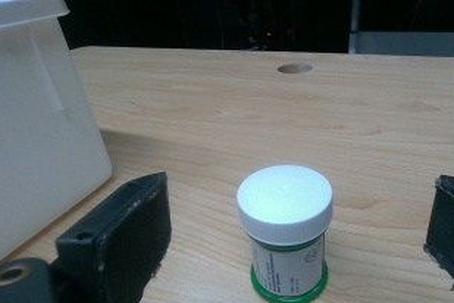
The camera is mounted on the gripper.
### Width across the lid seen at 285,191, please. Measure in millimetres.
37 mm

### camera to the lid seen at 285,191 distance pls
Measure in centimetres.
13.4 cm

